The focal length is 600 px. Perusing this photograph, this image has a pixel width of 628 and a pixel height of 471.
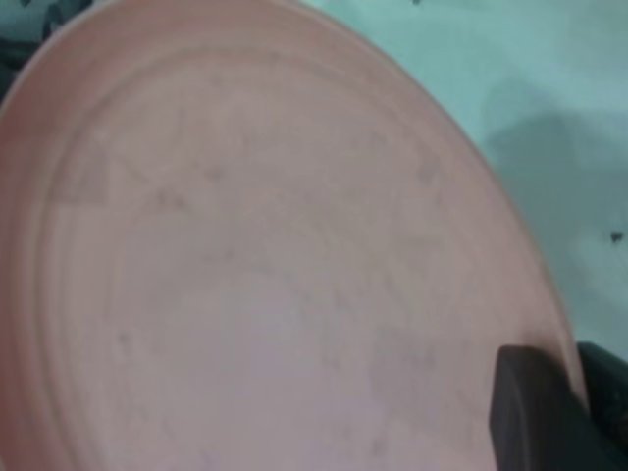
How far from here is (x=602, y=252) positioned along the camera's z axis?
0.761ft

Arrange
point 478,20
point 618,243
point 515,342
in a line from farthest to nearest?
1. point 478,20
2. point 618,243
3. point 515,342

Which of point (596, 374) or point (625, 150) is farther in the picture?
point (625, 150)

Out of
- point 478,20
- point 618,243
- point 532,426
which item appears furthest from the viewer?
point 478,20

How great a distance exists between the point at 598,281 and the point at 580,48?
0.314ft

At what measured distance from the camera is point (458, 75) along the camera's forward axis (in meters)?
0.296

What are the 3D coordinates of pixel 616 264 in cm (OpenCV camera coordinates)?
(11.6, 0.9, 22.8)

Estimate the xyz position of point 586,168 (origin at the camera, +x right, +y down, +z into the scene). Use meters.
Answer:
(0.111, -0.029, 0.241)

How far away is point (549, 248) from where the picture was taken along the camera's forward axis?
0.250 metres

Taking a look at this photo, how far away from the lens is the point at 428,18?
0.316 metres

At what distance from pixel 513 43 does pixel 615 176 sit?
0.081 meters

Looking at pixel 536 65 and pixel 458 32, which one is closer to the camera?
pixel 536 65

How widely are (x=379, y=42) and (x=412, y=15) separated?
0.085 ft

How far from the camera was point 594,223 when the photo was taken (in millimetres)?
236

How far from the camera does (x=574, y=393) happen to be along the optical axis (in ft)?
0.337

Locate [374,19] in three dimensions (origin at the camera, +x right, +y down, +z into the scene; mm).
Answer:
(38, -129, 350)

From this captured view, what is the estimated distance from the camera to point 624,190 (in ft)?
0.747

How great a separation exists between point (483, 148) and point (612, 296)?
0.090 meters

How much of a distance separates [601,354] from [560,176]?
14.6 centimetres

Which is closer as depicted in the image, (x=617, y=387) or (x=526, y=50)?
(x=617, y=387)

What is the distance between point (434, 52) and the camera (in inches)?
12.23

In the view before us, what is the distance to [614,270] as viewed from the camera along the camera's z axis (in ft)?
0.748

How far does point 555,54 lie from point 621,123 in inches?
1.75
